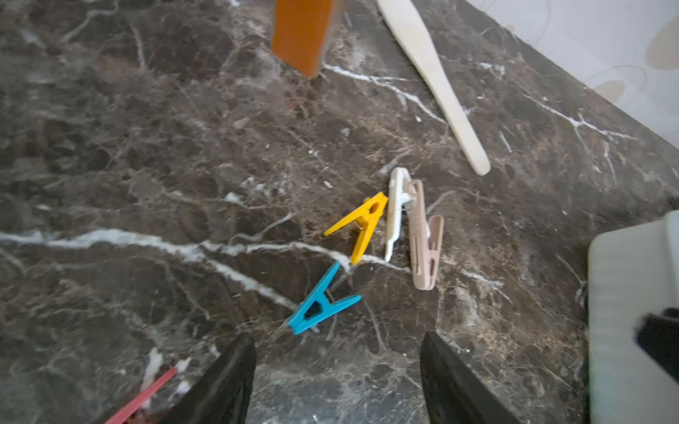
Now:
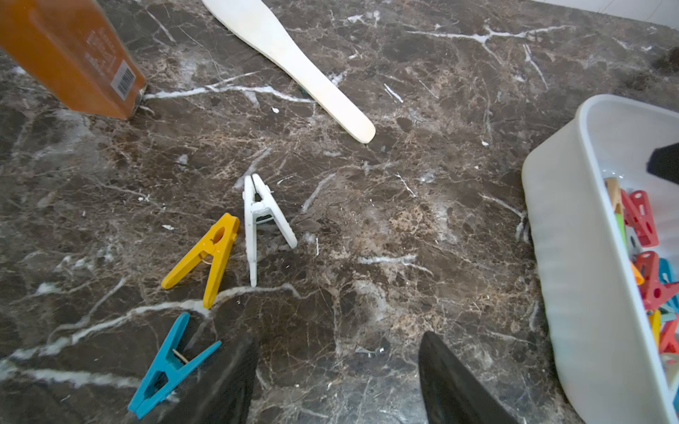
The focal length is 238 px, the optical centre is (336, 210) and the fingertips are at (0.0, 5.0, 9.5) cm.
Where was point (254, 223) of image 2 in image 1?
[400, 209]
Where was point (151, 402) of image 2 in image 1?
[308, 324]
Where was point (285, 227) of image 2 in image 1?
[424, 223]
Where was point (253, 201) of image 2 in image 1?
[402, 190]
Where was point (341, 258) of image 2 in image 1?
[449, 263]
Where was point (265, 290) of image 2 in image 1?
[391, 267]
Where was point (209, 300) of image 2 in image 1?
[356, 259]
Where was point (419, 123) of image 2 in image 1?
[520, 175]
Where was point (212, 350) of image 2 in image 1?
[354, 301]
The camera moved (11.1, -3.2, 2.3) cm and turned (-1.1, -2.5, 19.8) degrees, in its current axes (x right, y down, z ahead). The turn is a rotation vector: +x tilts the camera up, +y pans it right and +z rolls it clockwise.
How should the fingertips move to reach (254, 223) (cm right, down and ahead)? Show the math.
In image 1: (400, 209)
Lens distortion: small
With the camera's turn undone = (400, 209) rotated by (1.1, 2.5, -19.8) degrees = (406, 181)
Disparity in x = 406 − 254 = 152 px
Pixels from centre = 406 − 336 = 70 px
Depth = (focal length × move right − pixels from centre × move ahead) / disparity = (238 × 11.1 − 70 × 2.3) / 152 = (2641.8 − 161) / 152 = 2480.8 / 152 = 16.3 cm
Right of the camera = (x − centre x) × depth / focal length = (254 − 336) × 16.3 / 238 = -5.6 cm
Down from the camera = (y − centre y) × depth / focal length = (223 − 210) × 16.3 / 238 = 0.9 cm
Offset = (right, down, depth) − fingertips = (-5.6, 0.9, 16.3) − (0.0, 5.0, 9.5) = (-5.6, -4.1, 6.8) cm
Between the fingers? no
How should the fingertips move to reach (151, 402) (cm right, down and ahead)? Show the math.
In image 1: (308, 324)
Lens distortion: small
With the camera's turn undone = (308, 324) rotated by (1.1, 2.5, -19.8) degrees = (358, 319)
Disparity in x = 358 − 151 = 207 px
Pixels from centre = 358 − 336 = 22 px
Depth = (focal length × move right − pixels from centre × move ahead) / disparity = (238 × 11.1 − 22 × 2.3) / 207 = (2641.8 − 50.6) / 207 = 2591.2 / 207 = 12.5 cm
Right of the camera ≈ -9.7 cm
Down from the camera ≈ 9.5 cm
Offset = (right, down, depth) − fingertips = (-9.7, 9.5, 12.5) − (0.0, 5.0, 9.5) = (-9.7, 4.5, 3.0) cm
Between the fingers? no
